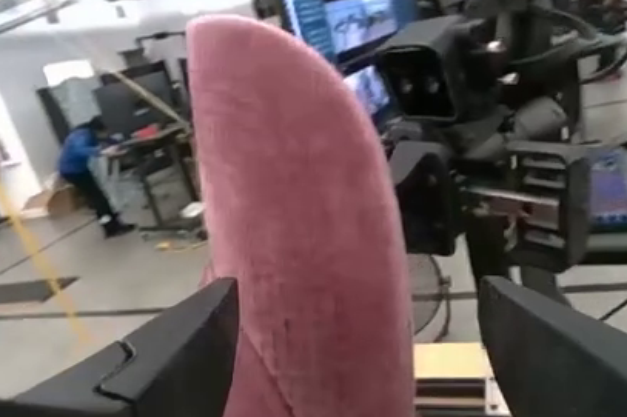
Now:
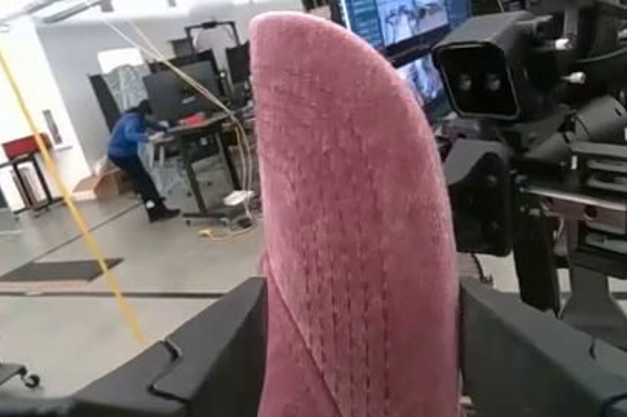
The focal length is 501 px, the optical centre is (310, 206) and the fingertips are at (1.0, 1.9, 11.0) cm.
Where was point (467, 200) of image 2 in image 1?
[411, 201]
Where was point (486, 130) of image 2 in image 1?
[428, 131]
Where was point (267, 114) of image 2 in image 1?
[208, 120]
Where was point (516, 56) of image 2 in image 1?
[452, 58]
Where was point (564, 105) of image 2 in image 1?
[503, 106]
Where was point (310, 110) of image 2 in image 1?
[253, 115]
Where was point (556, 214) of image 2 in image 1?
[503, 213]
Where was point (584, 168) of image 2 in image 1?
[521, 166]
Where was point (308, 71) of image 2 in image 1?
[250, 76]
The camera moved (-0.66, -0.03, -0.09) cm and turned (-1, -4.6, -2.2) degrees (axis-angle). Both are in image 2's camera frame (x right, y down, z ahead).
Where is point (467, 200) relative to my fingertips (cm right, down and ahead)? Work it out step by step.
In image 1: (411, 201)
Lens distortion: small
With the camera's turn undone = (411, 201) rotated by (1, 4.6, 2.2) degrees = (454, 197)
Shift in x = 454 − 467 = -13 px
Pixels from centre = 454 − 310 = 144 px
Depth = (focal length × move right − pixels from centre × move ahead) ÷ shift = (501 × (-0.66) − 144 × (-0.09)) ÷ (-13) = (-330.66 − (-12.96)) ÷ (-13) = -317.7 ÷ (-13) = 24.4 cm
Right of the camera = (x − centre x) × depth ÷ focal length = (467 − 310) × 24.4 ÷ 501 = 7.6 cm
Down from the camera = (y − centre y) × depth ÷ focal length = (200 − 206) × 24.4 ÷ 501 = -0.3 cm
From the fingertips = (right, down, depth) − fingertips = (7.6, -0.3, 24.4) − (1.0, 1.9, 11.0) = (6.6, -2.2, 13.4) cm
Would closing now pinch that exact spot? no
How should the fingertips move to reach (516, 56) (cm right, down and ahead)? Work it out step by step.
In image 1: (452, 58)
Lens distortion: small, but the shift is too small to rely on once the turn is undone
Depth ≈ 25.1 cm
Right of the camera = (x − centre x) × depth ÷ focal length = (516 − 310) × 25.1 ÷ 501 = 10.3 cm
Down from the camera = (y − centre y) × depth ÷ focal length = (56 − 206) × 25.1 ÷ 501 = -7.5 cm
From the fingertips = (right, down, depth) − fingertips = (10.3, -7.5, 25.1) − (1.0, 1.9, 11.0) = (9.3, -9.4, 14.1) cm
Would closing now pinch that exact spot? no
